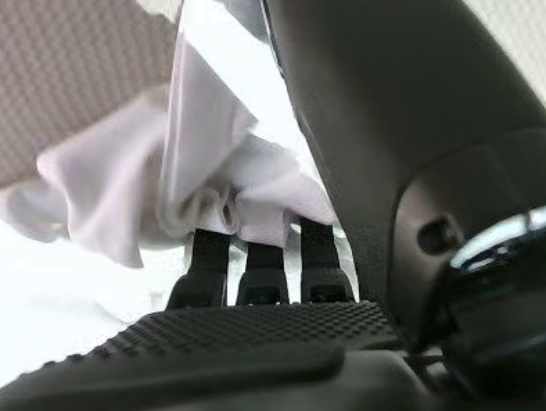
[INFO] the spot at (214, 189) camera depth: 130mm
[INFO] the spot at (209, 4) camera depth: 97mm
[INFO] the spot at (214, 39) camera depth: 101mm
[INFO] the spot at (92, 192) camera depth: 124mm
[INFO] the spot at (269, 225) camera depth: 134mm
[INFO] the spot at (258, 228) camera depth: 134mm
